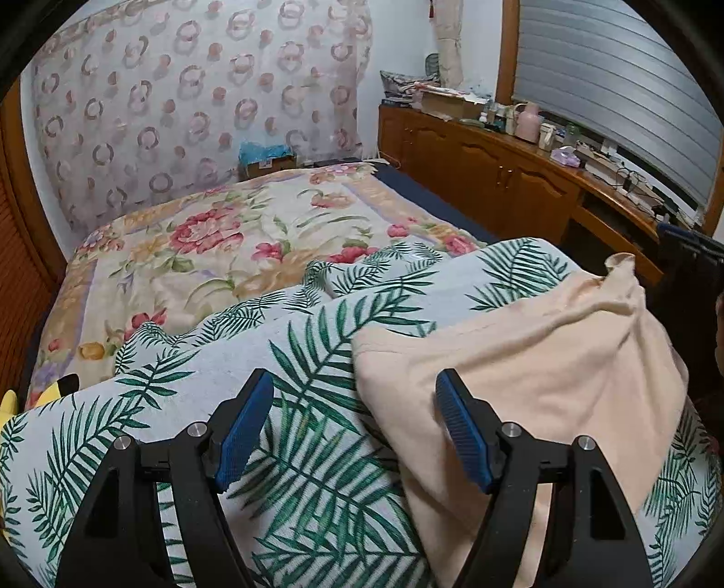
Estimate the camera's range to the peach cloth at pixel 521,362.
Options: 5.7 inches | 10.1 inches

5.7 inches

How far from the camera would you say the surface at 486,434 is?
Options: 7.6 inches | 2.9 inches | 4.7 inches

2.9 inches

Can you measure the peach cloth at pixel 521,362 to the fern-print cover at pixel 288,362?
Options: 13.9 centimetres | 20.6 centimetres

13.9 centimetres

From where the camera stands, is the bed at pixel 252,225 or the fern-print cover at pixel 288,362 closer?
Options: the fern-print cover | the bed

the fern-print cover

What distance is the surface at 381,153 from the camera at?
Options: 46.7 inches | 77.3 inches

77.3 inches

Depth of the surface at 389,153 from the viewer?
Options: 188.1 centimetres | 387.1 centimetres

188.1 centimetres

